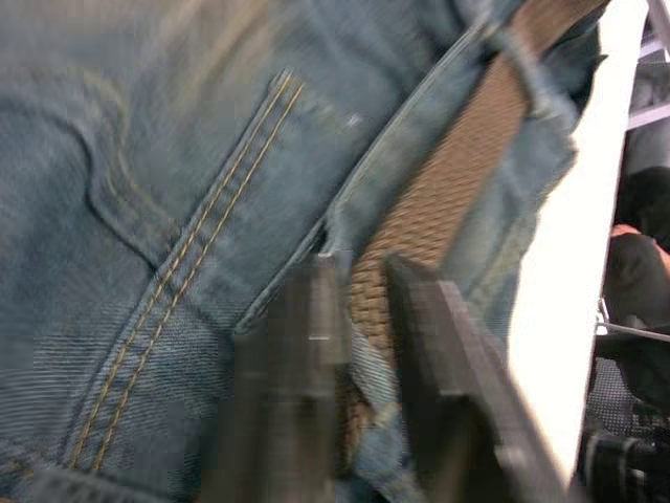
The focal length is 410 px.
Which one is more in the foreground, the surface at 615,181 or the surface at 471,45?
surface at 471,45
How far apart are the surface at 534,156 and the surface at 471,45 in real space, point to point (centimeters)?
7.3
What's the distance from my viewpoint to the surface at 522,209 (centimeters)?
22.0
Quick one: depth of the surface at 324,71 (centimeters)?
18.4
